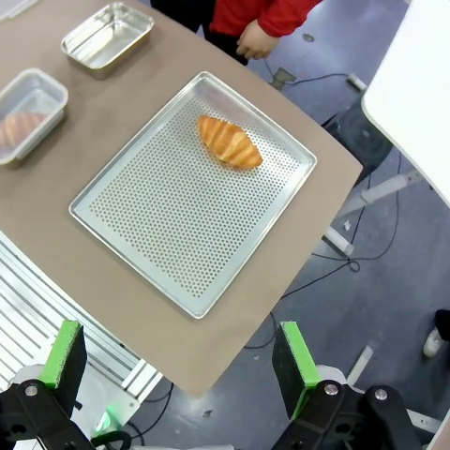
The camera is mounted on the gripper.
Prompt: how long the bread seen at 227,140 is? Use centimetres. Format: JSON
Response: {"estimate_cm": 13.8}

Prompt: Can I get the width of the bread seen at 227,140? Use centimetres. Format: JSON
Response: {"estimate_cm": 6.9}

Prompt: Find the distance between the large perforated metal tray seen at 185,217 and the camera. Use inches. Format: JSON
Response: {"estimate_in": 24.1}

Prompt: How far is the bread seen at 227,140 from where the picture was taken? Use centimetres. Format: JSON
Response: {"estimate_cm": 60.2}

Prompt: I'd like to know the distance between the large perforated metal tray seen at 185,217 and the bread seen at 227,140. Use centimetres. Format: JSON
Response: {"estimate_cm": 16.2}

